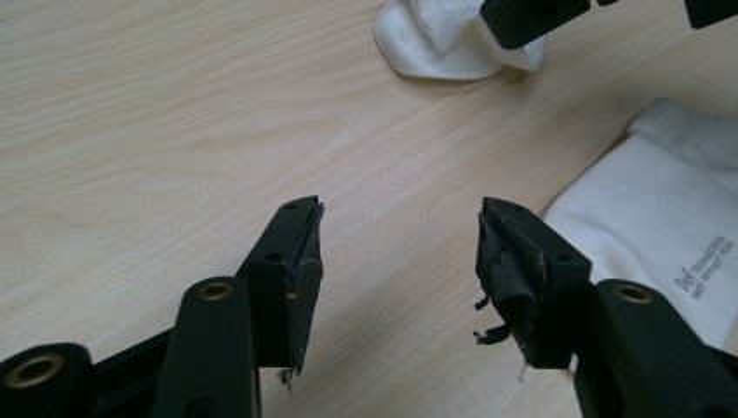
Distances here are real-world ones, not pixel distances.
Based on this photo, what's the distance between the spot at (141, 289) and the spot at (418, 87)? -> 15.6cm or so.
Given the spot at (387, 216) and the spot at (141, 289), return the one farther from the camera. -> Farther: the spot at (387, 216)
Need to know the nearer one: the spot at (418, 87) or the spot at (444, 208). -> The closer one is the spot at (444, 208).
